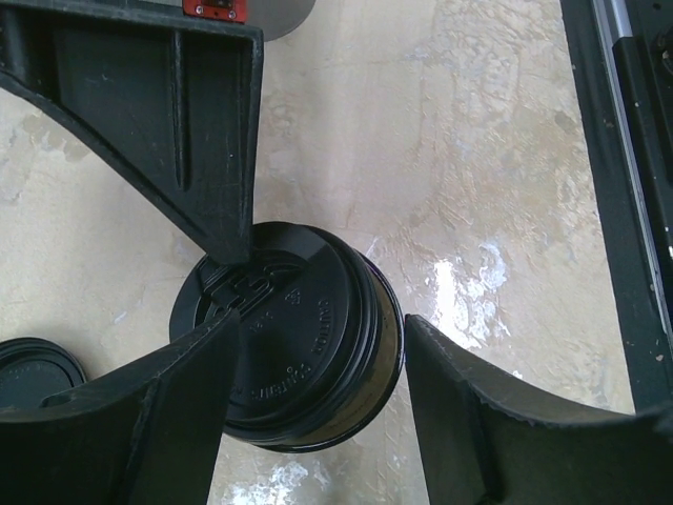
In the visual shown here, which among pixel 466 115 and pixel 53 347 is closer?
pixel 53 347

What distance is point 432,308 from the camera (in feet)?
0.87

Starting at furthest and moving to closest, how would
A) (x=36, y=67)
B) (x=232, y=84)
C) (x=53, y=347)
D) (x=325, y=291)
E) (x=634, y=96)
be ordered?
(x=634, y=96) → (x=53, y=347) → (x=325, y=291) → (x=232, y=84) → (x=36, y=67)

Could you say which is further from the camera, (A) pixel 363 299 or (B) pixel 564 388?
(B) pixel 564 388

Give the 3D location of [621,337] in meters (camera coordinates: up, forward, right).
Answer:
(-0.053, 0.264, 0.181)

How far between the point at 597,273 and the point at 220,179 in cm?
25.5

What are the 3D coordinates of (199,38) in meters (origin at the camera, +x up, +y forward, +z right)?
(0.066, 0.124, -0.044)

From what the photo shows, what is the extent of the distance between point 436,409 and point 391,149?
22.6cm

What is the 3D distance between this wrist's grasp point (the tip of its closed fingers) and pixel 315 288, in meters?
0.01

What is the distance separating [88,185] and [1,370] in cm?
12.9

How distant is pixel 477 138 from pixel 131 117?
9.55 inches

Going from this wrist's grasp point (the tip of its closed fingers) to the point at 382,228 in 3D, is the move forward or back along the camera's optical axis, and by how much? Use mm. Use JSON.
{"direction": "forward", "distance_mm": 132}

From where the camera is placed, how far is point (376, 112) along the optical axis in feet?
1.00

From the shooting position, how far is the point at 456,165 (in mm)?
294

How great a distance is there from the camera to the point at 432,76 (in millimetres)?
314

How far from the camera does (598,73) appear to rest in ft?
1.05

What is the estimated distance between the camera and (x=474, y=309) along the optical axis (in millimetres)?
267

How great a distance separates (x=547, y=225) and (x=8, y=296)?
36.4 cm

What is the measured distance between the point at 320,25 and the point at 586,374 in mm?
318

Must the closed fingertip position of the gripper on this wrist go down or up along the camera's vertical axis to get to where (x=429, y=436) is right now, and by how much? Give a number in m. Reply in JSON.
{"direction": "down", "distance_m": 0.024}

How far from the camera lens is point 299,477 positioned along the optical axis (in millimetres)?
239

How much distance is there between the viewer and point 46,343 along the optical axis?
0.792 feet

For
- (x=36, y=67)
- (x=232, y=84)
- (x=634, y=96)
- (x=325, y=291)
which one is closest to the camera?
(x=36, y=67)

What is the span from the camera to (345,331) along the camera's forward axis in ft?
0.48

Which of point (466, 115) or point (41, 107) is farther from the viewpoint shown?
point (466, 115)

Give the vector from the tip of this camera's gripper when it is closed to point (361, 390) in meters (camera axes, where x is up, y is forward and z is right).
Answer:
(-0.026, 0.006, 0.015)

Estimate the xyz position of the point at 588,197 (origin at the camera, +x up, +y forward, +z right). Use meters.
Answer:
(0.042, 0.289, 0.174)
